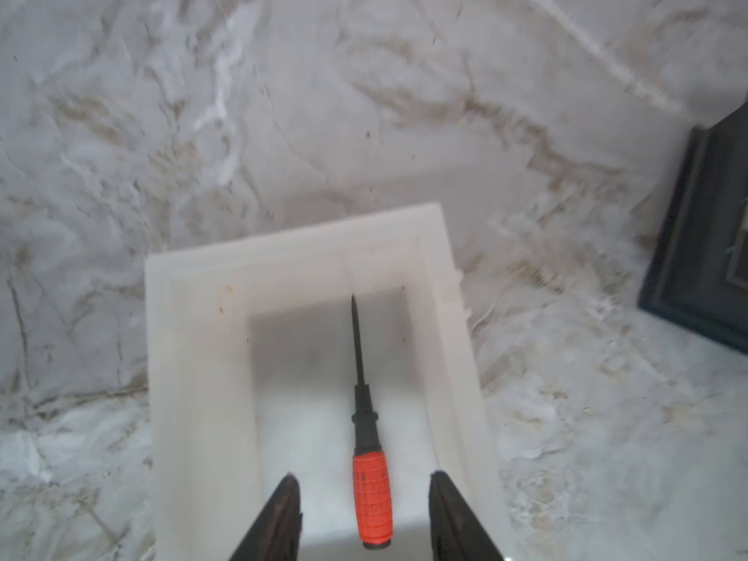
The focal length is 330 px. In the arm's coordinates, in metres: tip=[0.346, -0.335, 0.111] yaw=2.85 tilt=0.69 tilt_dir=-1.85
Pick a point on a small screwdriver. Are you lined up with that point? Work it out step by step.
Small screwdriver: pixel (362, 420)
Going straight down, the gripper lands at: (367, 434)
Offset right in the picture ~ -0.003 m
Offset up in the picture ~ 0.006 m
Picture right, in the arm's axes = (cos(yaw), sin(yaw)) = (cos(2.85), sin(2.85)) = (-0.958, 0.287)
Picture up, in the arm's axes = (-sin(yaw), cos(yaw)) = (-0.287, -0.958)
Move = offset right * picture right + offset up * picture up = -0.003 * (-0.958, 0.287) + 0.006 * (-0.287, -0.958) = (0.001, -0.007) m
Target = tip + move = (0.346, -0.335) + (0.001, -0.007) = (0.347, -0.342) m
Distance to move = sqrt(0.001**2 + (-0.007)**2) = 0.007 m
Lined up (within 0.02 m)? 0.007 < 0.02, so yes
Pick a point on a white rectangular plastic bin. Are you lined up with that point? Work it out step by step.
White rectangular plastic bin: pixel (201, 355)
Going straight down, the gripper lands at: (367, 434)
Offset right in the picture ~ -0.073 m
Offset up in the picture ~ 0.038 m
Picture right, in the arm's axes = (cos(yaw), sin(yaw)) = (cos(2.85), sin(2.85)) = (-0.958, 0.287)
Picture up, in the arm's axes = (-sin(yaw), cos(yaw)) = (-0.287, -0.958)
Move = offset right * picture right + offset up * picture up = -0.073 * (-0.958, 0.287) + 0.038 * (-0.287, -0.958) = (0.059, -0.057) m
Target = tip + move = (0.346, -0.335) + (0.059, -0.057) = (0.405, -0.392) m
Distance to move = sqrt(0.059**2 + (-0.057)**2) = 0.082 m
Lined up (within 0.02 m)? 0.082 >= 0.02, so no
